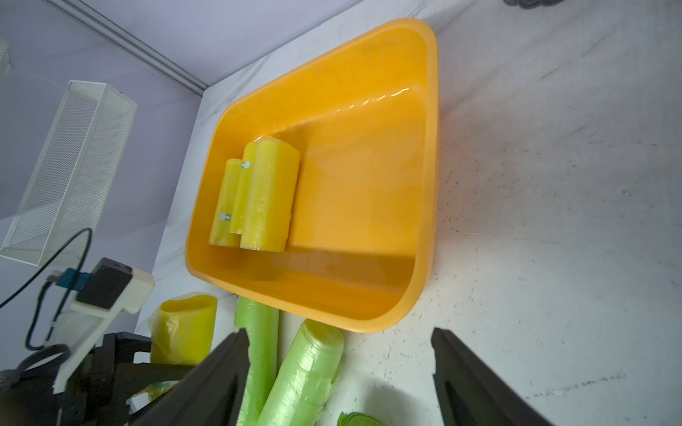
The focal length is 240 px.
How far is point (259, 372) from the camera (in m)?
0.260
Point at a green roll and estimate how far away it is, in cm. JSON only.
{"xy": [306, 380], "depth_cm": 21.0}
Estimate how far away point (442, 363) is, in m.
0.091
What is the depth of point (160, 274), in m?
0.557
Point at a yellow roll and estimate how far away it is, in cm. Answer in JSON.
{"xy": [278, 157], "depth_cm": 31.1}
